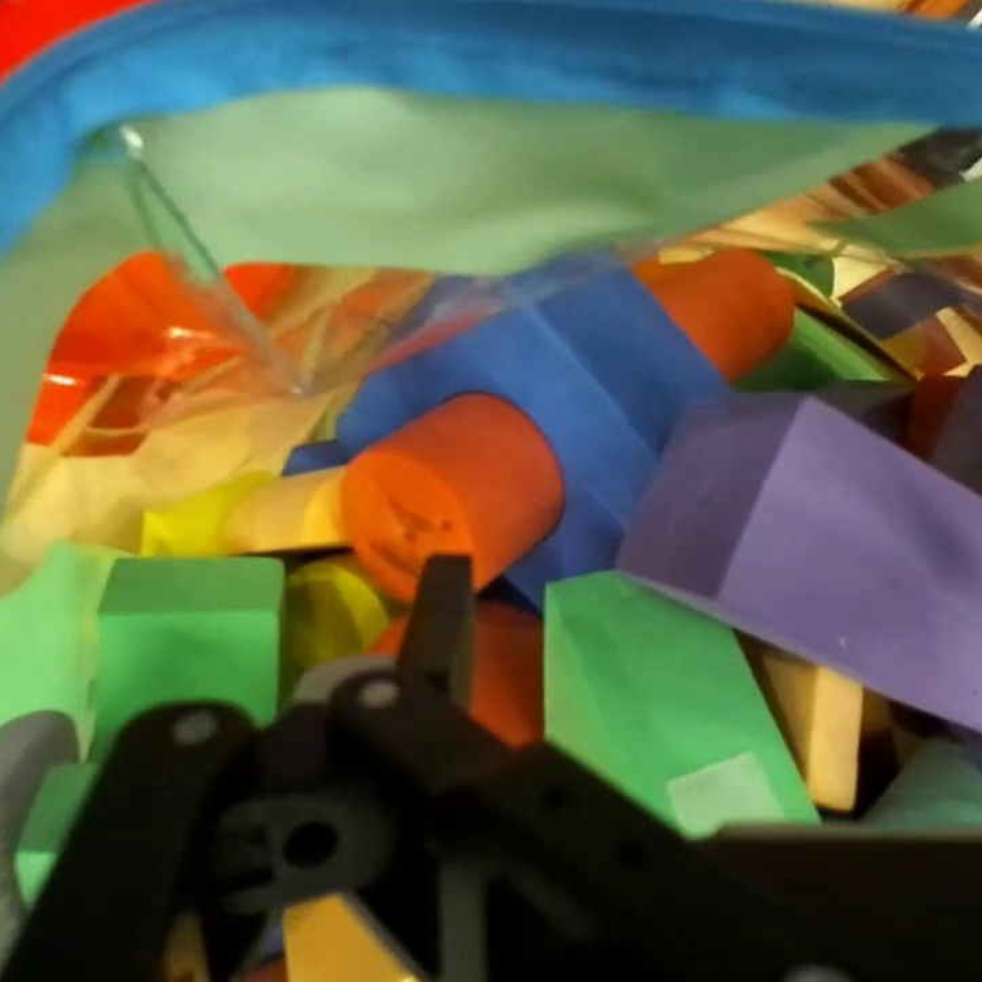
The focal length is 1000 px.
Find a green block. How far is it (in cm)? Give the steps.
Position in the image: (648, 668)
Edges: (545, 618), (816, 810)
Apparent span = √((816 - 545)² + (810 - 618)²) = 332 px
Real span ≈ 6.2 cm
Depth = focal length × real span / apparent span = 1000 × 6.2 / 332 = 18.7 cm
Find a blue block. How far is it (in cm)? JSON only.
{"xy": [578, 370], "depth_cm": 19.7}
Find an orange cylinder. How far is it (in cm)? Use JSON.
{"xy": [499, 465], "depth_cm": 20.2}
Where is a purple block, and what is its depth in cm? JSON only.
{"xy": [851, 544], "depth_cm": 16.7}
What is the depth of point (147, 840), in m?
0.091
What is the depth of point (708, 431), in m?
0.180
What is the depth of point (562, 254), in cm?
13.1
